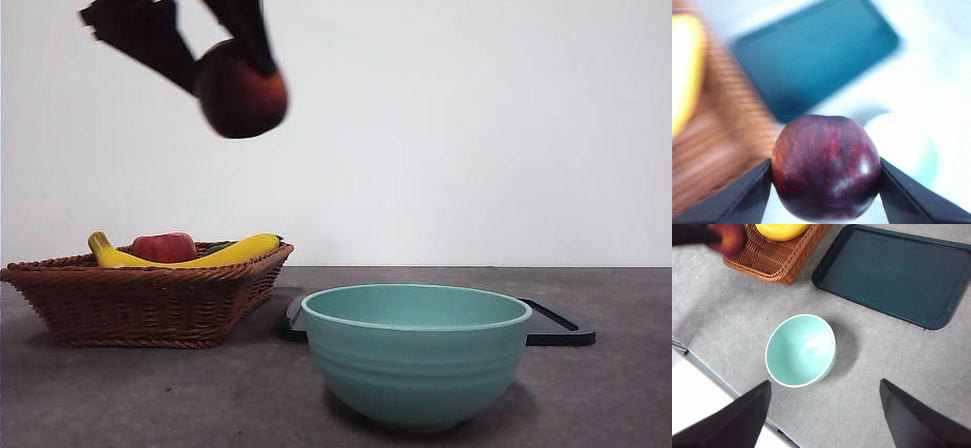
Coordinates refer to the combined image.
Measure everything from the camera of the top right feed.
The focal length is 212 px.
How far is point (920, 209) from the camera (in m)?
0.074
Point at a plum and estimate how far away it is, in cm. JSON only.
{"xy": [826, 168], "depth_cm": 9.1}
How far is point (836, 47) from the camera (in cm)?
35.9
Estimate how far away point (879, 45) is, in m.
0.376
